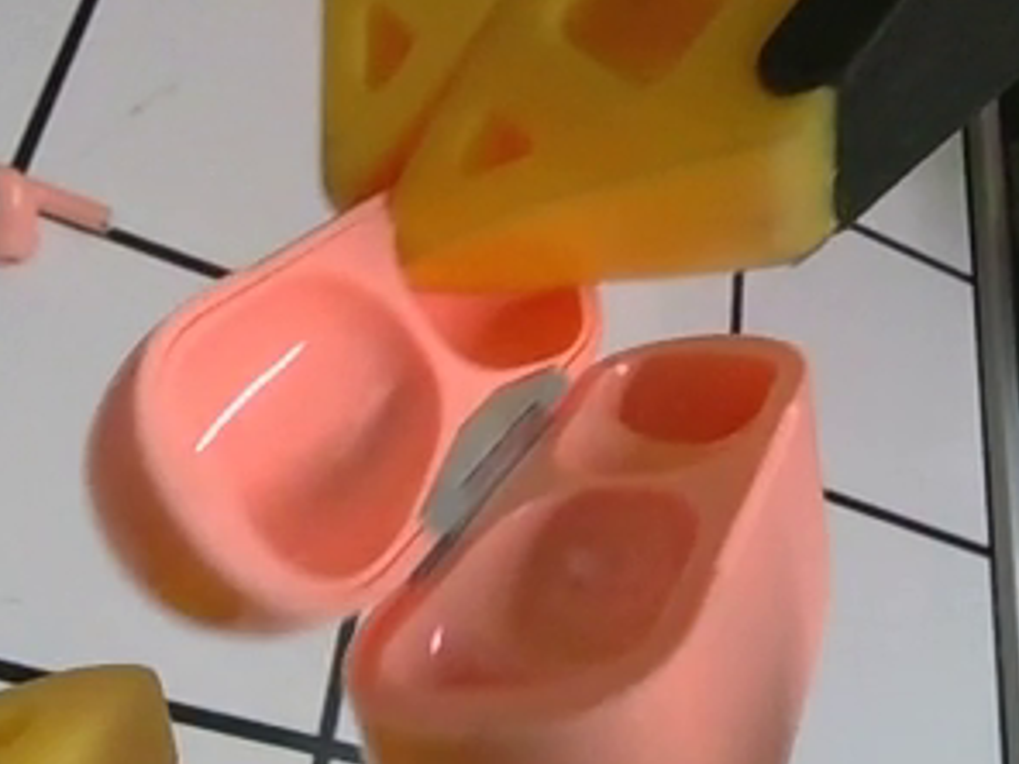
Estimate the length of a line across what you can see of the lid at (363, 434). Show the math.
True size ≈ 2.3 cm
Edges: (217, 287), (455, 526)
Size in the image = √((455 − 217)² + (526 − 287)²) = 337 px
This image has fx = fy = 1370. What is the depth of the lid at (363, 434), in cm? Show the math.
Depth = focal length × true size ÷ size in the image = 1370 × 2.3 ÷ 337 = 9.4 cm
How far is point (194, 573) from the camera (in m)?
0.076
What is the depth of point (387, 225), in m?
0.105
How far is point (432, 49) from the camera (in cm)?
10.5
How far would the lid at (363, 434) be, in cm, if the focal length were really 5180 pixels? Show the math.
Depth = focal length × true size ÷ size in the image = 5180 × 2.3 ÷ 337 = 35.4 cm
